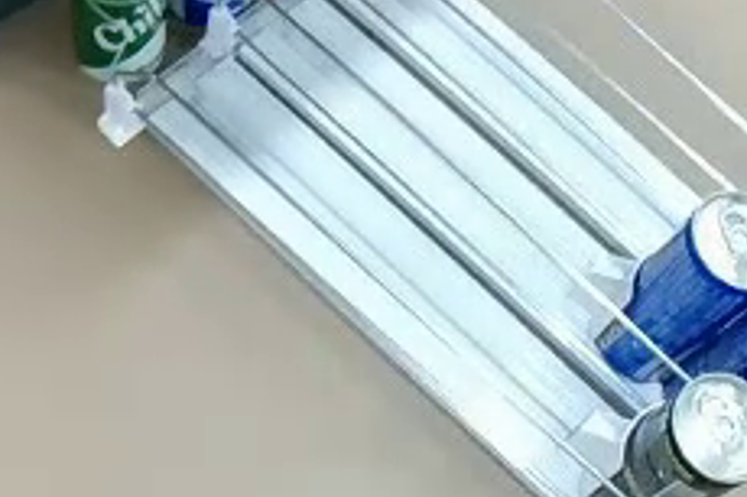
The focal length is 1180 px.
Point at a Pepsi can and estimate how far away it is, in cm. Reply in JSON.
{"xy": [729, 251], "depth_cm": 53.5}
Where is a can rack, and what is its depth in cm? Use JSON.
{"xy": [388, 134], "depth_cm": 66.2}
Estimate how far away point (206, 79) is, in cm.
64.4
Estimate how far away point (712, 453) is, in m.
0.517
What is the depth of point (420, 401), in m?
0.620
